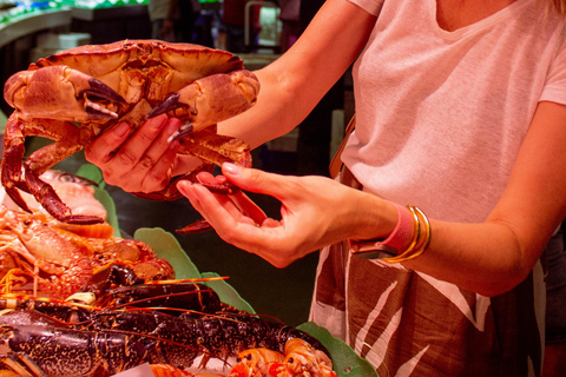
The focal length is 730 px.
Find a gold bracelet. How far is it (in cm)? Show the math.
Pixel: (413, 245)
Endpoints: (405, 260), (425, 215)
Apparent size = √((425 - 405)² + (260 - 215)²) = 49 px
Physical size ≈ 4.3 cm
Distance = focal length · physical size / apparent size = 730 · 4.3 / 49 = 64.1 cm
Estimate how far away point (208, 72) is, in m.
0.694
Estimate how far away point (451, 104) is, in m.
0.727
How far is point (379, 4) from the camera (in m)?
0.805
